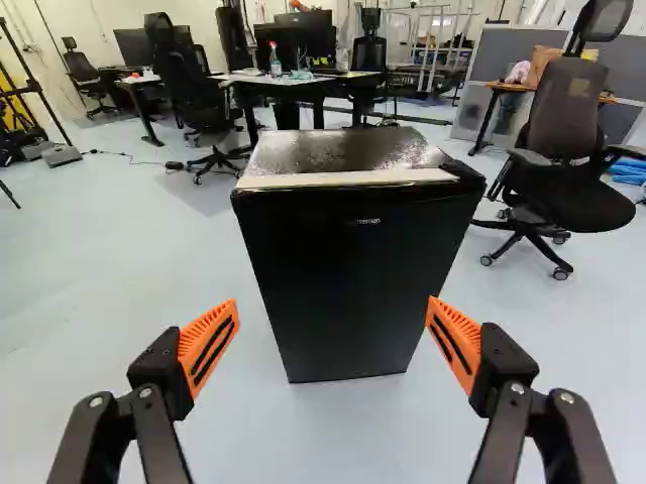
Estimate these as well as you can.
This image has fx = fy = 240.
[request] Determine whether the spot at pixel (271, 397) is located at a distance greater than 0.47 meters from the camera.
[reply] yes
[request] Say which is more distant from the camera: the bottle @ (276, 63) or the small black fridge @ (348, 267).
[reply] the bottle
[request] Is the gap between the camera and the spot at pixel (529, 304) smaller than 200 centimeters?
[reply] yes
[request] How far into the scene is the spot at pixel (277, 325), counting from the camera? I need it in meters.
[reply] 0.667 meters
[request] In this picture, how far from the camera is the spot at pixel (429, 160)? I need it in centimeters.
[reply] 53.6 centimeters
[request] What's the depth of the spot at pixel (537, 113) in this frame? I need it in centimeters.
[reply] 116.8 centimeters
